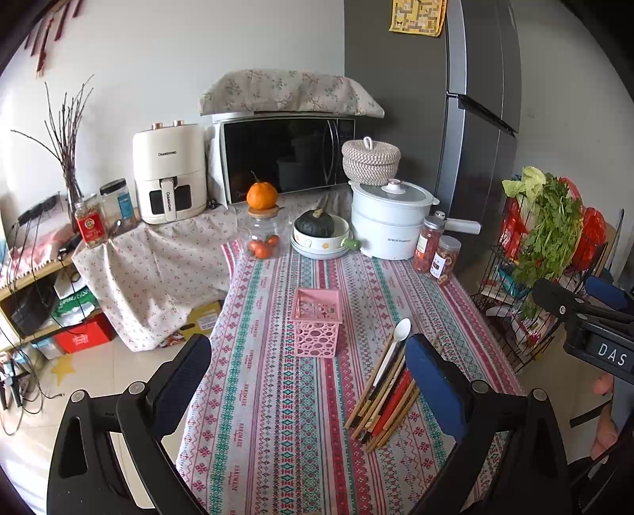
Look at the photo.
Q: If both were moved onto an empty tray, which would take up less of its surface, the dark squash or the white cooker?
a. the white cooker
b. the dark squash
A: b.
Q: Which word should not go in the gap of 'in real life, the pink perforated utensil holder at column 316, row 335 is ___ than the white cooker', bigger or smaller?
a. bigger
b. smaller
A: a.
